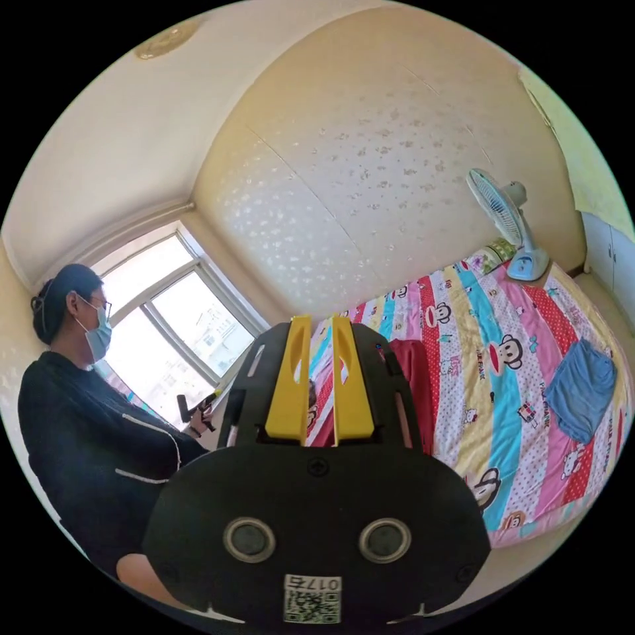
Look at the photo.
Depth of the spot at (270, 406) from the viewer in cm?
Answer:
approx. 7 centimetres
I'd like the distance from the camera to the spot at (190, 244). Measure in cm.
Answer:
approx. 197 centimetres
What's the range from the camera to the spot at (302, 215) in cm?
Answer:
approx. 151 centimetres
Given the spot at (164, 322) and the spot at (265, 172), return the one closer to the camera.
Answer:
the spot at (265, 172)
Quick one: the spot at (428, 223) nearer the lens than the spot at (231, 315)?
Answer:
yes
